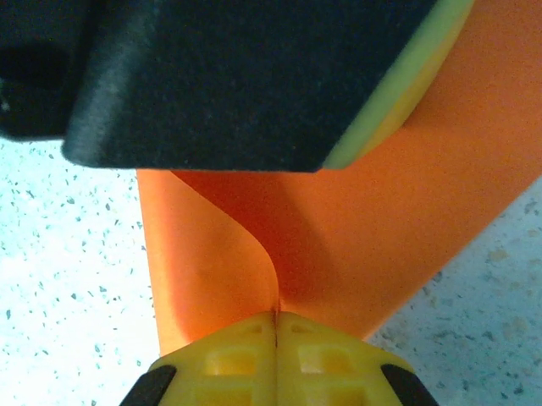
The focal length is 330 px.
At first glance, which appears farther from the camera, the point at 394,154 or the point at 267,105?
the point at 394,154

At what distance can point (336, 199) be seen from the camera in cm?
8.8

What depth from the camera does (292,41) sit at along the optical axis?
39 mm

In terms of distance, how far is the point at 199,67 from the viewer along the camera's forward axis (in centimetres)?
3.8

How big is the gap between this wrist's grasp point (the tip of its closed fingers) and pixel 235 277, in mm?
21

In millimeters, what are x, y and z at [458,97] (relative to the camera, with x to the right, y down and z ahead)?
(43, -25, 76)

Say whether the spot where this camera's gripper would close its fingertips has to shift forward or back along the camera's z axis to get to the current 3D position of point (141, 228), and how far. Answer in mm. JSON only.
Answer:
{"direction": "forward", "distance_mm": 26}

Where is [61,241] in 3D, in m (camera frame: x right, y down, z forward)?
(-0.088, 0.015, 0.137)

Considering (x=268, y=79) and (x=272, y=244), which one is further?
(x=272, y=244)

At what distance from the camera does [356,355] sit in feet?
0.22

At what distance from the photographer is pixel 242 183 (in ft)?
0.32

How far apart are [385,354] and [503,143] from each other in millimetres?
53

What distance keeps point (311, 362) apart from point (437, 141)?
0.06 meters

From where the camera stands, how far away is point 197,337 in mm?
109

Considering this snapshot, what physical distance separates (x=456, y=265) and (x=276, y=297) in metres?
0.05

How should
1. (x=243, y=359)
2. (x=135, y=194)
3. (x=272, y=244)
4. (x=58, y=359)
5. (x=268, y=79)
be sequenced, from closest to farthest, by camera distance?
(x=268, y=79)
(x=243, y=359)
(x=272, y=244)
(x=135, y=194)
(x=58, y=359)

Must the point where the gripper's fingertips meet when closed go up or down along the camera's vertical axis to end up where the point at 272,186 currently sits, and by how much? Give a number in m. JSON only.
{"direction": "up", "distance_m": 0.040}

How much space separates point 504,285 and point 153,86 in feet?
0.28

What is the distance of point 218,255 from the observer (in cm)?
10.4

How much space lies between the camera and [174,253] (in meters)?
0.11

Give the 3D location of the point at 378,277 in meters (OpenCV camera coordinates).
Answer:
(0.028, 0.018, 0.086)

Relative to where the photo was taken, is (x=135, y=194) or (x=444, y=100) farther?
(x=135, y=194)

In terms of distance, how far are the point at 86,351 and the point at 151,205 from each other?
7.4 centimetres

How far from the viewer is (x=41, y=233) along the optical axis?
0.14 meters

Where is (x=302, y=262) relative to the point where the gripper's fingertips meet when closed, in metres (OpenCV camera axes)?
(0.007, -0.019, 0.001)

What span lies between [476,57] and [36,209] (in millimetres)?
166

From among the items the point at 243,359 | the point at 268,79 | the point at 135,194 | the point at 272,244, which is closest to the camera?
the point at 268,79
